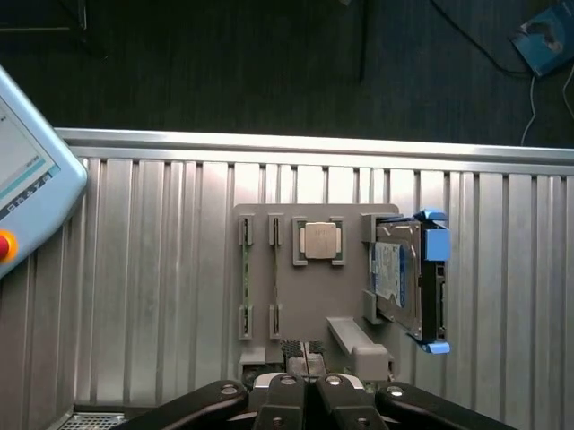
Q: Could you estimate how far the hard drive at [402, 279] is from the camera?
A) 331 millimetres
B) 122 millimetres
C) 201 millimetres
A: A) 331 millimetres
Q: Would the spot at pixel [287, 223] be more than 1000 millimetres from the camera in this shot?
A) No
B) Yes
A: A) No
Q: How far is the cpu at [321, 240] from where the picture was taken?
A) 426 millimetres
B) 203 millimetres
C) 893 millimetres
D) 97 millimetres
A: A) 426 millimetres
